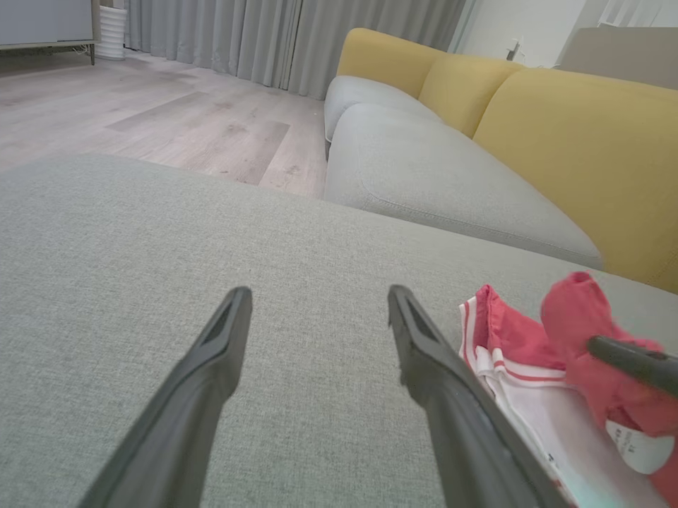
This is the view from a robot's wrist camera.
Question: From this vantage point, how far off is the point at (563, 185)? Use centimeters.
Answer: 97.6 cm

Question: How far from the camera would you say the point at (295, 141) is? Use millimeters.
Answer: 2020 mm

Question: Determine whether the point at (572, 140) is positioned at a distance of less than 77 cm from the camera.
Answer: No

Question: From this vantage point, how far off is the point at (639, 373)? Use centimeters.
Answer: 16.1 cm

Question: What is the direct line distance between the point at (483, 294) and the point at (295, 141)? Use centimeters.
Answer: 192.4 cm

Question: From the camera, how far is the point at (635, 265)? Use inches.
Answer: 28.6 in

